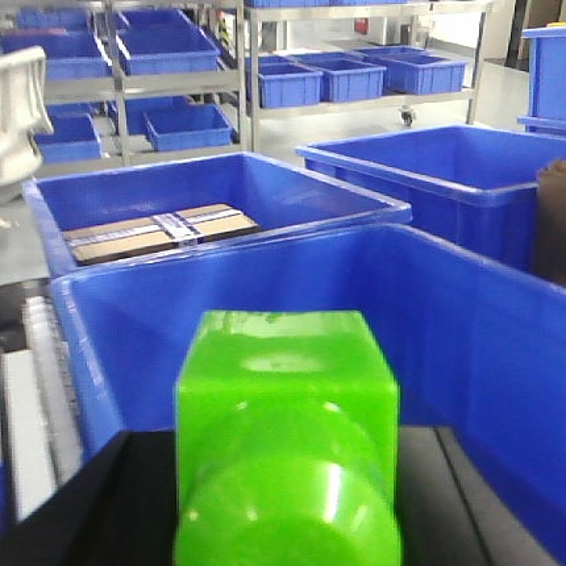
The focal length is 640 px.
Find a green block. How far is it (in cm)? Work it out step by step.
Location: (284, 375)
Edges: (177, 471), (395, 471)
Apparent span = 395 - 177 = 218 px
Actual span ~ 3.0 cm
Depth = focal length * actual span / apparent span = 640 * 3.0 / 218 = 8.8 cm
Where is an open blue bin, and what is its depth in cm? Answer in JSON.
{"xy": [550, 396], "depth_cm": 46.0}
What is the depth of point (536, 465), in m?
0.48
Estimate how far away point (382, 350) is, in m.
0.65
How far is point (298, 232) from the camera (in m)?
0.61
